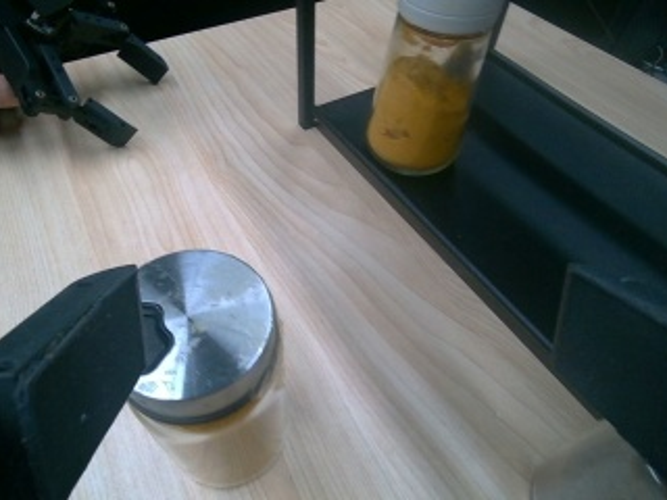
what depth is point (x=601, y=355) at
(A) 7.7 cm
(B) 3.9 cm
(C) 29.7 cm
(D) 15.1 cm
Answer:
(A)
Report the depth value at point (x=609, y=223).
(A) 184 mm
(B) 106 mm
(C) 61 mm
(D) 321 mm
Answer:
(D)
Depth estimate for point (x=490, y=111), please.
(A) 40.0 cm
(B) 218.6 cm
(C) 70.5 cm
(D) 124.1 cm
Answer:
(A)
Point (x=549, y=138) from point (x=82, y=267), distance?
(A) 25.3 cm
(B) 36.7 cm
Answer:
(B)
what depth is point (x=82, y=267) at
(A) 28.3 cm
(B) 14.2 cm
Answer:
(A)
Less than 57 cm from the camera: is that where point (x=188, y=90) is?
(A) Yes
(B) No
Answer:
(A)
